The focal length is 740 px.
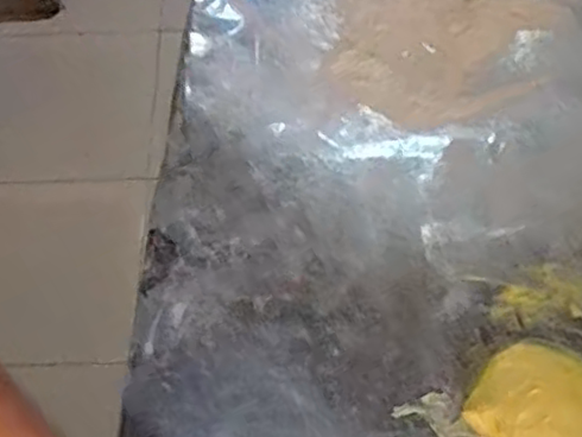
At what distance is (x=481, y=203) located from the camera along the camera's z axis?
1.592ft

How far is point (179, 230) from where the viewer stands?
485 millimetres

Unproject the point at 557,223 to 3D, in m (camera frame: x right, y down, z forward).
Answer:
(0.172, 0.004, 0.475)

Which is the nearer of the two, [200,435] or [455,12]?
[200,435]

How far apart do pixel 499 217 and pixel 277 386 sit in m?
0.180

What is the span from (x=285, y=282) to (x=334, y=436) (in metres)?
0.097

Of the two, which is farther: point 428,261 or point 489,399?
point 428,261

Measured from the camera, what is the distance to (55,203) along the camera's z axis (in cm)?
168.7

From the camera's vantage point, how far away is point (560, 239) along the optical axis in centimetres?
46.9

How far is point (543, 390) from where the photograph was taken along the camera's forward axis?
0.415 m

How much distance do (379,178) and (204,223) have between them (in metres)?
0.120

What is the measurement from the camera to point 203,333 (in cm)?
45.2

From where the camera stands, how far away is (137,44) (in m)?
1.876

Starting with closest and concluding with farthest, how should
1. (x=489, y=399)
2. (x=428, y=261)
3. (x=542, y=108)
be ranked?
(x=489, y=399)
(x=428, y=261)
(x=542, y=108)

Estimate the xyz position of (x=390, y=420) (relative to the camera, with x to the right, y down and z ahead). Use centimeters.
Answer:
(5.7, 11.7, 42.4)

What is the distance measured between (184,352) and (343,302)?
0.101 m

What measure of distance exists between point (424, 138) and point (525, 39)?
4.78 inches

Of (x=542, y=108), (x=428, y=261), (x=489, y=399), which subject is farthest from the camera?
(x=542, y=108)

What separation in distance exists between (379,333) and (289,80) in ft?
0.670

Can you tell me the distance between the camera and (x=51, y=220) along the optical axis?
5.495ft

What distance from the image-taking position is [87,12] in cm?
190.5

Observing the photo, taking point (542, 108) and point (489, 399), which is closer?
point (489, 399)

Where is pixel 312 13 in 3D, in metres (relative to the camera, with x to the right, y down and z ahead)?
(0.017, -0.158, 0.576)
